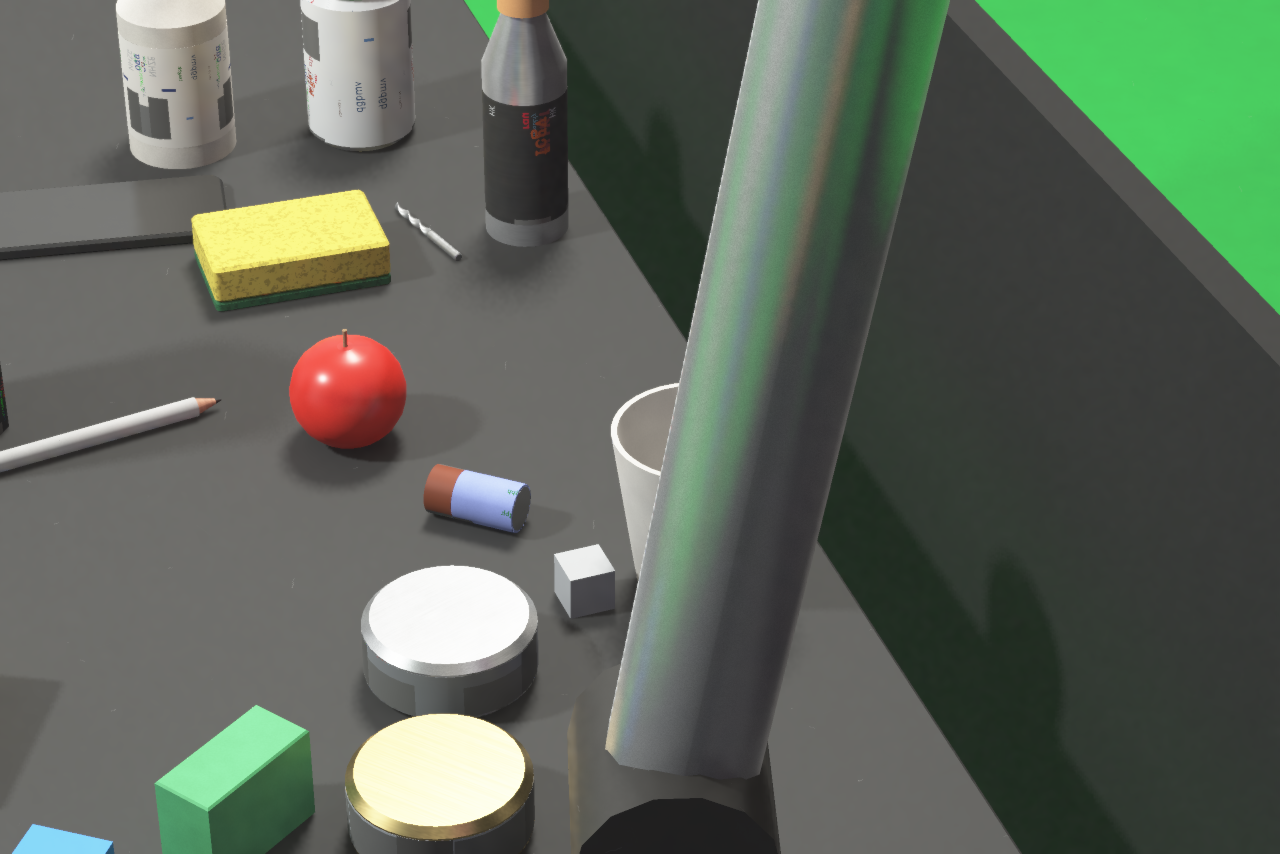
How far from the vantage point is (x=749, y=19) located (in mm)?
1835

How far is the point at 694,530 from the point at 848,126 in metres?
0.182

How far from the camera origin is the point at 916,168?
1618 mm

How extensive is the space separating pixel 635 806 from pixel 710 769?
34 millimetres

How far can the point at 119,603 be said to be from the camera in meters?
1.504

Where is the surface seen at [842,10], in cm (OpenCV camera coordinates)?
(6.8, -14.0, 100.7)

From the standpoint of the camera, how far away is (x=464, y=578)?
146.5 centimetres

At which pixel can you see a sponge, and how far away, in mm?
[290,250], 1734 mm

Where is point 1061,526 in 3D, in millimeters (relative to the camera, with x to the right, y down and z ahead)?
(213, 50, 1518)

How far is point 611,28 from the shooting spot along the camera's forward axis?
2.121m

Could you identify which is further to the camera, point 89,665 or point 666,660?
point 89,665

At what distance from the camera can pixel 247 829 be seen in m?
1.332

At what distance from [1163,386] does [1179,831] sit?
22.6 centimetres

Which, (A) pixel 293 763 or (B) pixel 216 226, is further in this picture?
(B) pixel 216 226

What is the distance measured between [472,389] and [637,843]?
0.517 m

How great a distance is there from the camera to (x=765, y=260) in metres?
1.064

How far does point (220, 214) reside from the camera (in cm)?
176.8

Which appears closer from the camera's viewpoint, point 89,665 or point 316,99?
point 89,665
